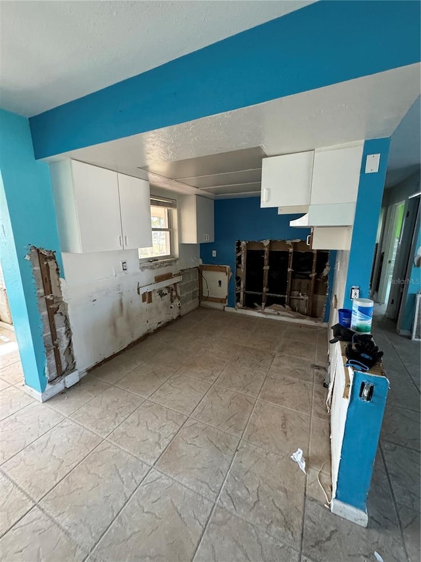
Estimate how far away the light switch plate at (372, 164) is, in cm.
151.6
